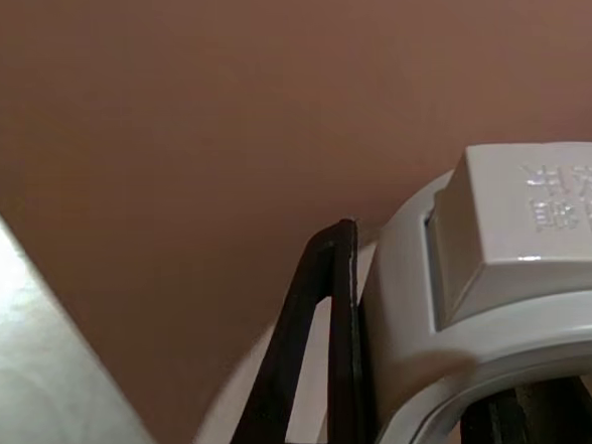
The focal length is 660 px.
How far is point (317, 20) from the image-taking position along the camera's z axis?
417 mm

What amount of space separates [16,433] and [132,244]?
3.206ft

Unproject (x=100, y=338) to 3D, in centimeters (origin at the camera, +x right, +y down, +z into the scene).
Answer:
(-19.7, 12.0, 67.4)

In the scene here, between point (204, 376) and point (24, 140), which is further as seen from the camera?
point (204, 376)

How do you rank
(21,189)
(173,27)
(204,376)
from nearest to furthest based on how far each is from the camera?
(173,27), (21,189), (204,376)

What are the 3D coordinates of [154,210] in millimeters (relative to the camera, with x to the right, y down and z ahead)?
(-113, -7, 544)

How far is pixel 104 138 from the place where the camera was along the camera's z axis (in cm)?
47.8

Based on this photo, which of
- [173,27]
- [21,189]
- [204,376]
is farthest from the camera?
[204,376]

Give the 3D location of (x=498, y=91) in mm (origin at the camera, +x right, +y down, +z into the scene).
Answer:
(140, -89, 452)

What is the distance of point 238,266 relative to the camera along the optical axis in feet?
1.953

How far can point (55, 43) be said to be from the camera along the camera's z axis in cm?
41.6

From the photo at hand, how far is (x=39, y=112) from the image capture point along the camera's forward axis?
0.451 metres

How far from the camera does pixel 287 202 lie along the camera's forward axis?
1.744ft

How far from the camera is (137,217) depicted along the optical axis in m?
0.550

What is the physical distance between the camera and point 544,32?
16.55 inches

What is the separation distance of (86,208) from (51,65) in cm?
13.5

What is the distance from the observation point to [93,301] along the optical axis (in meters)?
0.628

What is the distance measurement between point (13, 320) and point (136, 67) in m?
1.271

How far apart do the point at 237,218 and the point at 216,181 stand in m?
0.043

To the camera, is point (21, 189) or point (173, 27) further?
point (21, 189)

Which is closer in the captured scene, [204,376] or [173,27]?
[173,27]

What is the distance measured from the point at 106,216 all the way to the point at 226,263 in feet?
0.363

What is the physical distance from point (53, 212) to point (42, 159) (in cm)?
6.1
